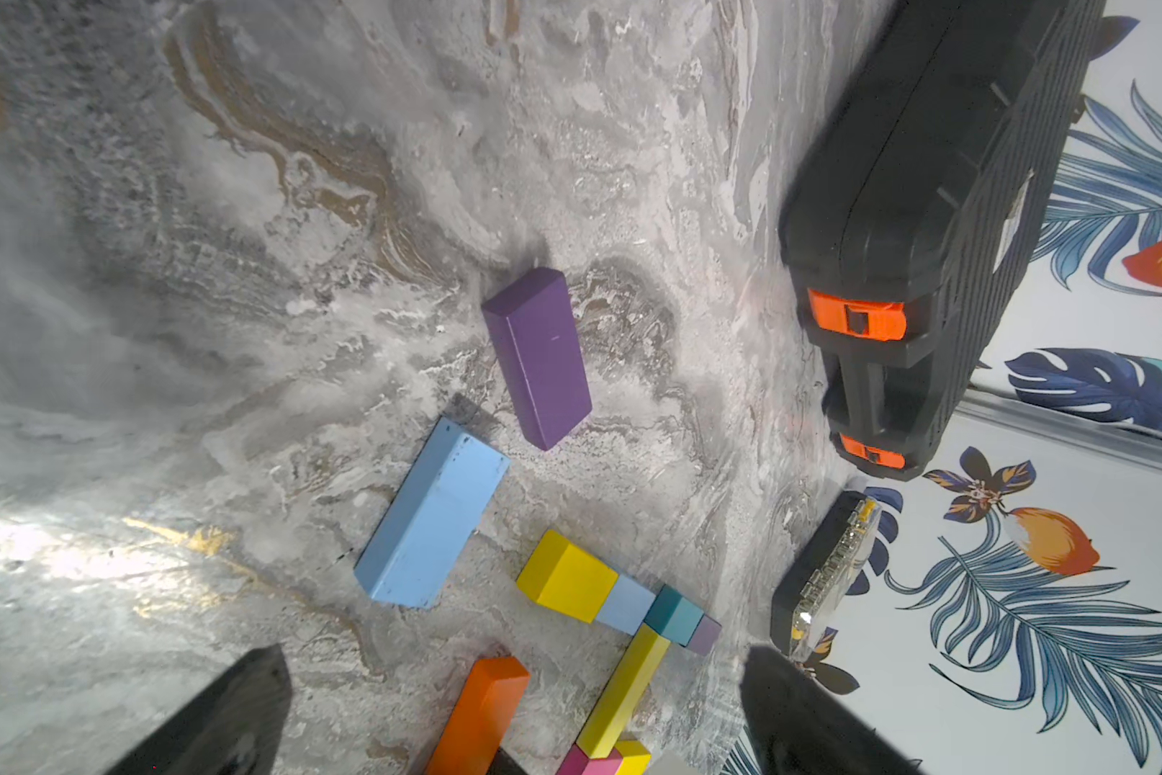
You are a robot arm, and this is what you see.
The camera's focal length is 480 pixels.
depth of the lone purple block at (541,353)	17 centimetres
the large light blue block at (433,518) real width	3 centimetres
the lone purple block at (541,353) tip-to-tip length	6 centimetres
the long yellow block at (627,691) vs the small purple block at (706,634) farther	The small purple block
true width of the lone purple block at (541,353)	3 centimetres
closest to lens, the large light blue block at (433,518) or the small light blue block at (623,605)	The large light blue block
